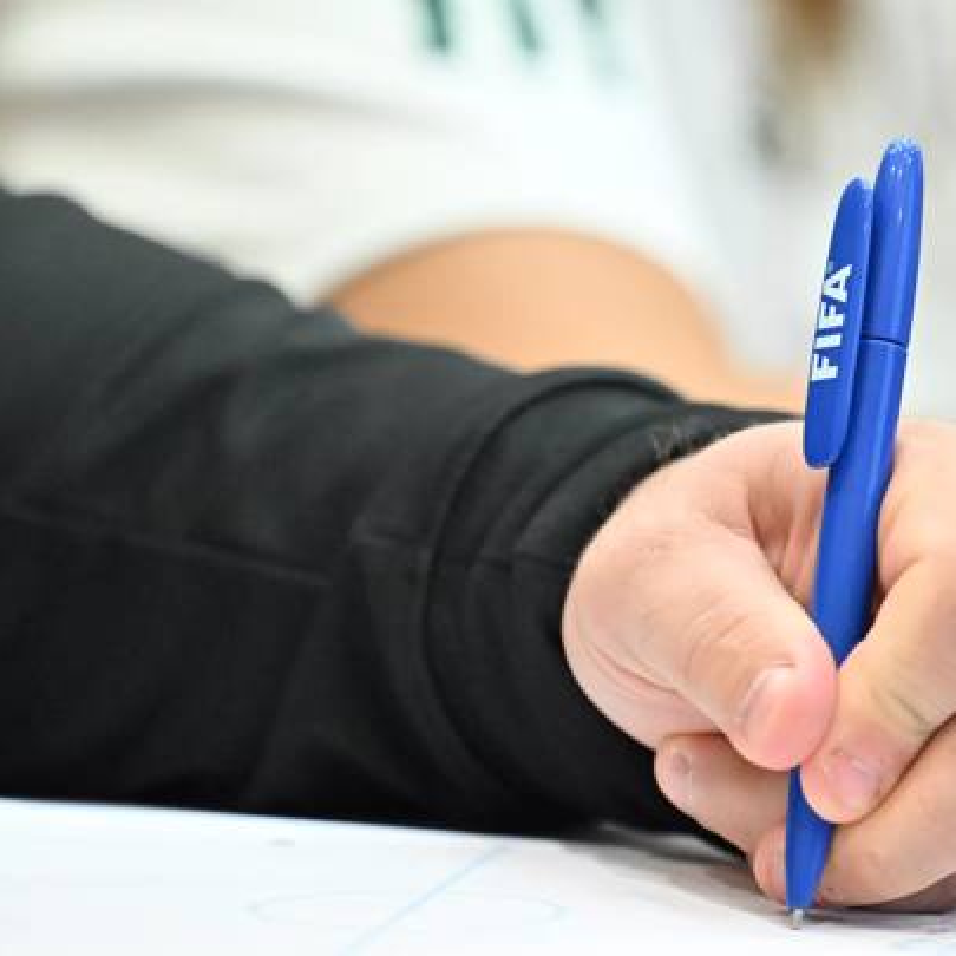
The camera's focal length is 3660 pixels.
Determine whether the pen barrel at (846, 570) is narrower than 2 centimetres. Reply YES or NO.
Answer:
YES
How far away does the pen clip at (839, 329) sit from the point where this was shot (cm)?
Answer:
63.4 centimetres
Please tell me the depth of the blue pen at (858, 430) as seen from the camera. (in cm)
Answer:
63.7 centimetres
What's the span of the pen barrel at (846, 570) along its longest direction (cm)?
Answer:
9.9 centimetres
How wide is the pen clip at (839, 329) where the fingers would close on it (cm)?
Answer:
0.8 centimetres
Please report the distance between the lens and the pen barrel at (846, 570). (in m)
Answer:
0.635 metres
